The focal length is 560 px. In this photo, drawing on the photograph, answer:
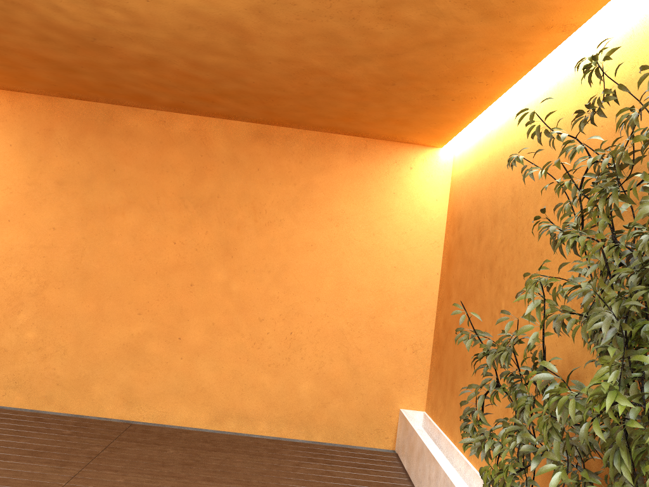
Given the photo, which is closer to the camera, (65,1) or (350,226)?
(65,1)

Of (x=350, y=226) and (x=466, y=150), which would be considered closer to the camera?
(x=466, y=150)

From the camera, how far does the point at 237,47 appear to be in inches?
144

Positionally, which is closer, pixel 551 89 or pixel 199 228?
pixel 551 89

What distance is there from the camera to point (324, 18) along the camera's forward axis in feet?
10.1

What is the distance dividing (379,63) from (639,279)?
92.1 inches

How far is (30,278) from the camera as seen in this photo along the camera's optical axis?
5.38m

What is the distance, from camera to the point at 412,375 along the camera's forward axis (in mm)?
5489

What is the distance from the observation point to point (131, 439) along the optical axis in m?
4.80

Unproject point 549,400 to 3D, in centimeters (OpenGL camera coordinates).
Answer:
(70, -48, -174)

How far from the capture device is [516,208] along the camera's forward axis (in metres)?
3.73

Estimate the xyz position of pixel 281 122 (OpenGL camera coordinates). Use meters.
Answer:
(-0.41, 1.16, -5.40)

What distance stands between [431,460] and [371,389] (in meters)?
1.41

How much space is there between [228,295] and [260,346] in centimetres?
58

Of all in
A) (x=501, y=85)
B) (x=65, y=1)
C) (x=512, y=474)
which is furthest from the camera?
(x=501, y=85)

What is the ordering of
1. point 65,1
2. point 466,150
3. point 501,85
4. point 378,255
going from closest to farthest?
point 65,1 → point 501,85 → point 466,150 → point 378,255

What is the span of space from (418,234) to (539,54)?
2565 mm

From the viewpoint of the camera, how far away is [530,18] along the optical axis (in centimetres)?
281

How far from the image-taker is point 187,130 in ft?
18.1

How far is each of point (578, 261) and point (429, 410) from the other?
10.5 ft

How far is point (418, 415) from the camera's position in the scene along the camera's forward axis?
17.9 ft

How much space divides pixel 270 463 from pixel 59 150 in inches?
140

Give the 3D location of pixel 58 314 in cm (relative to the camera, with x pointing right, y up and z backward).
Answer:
(-254, -68, -538)
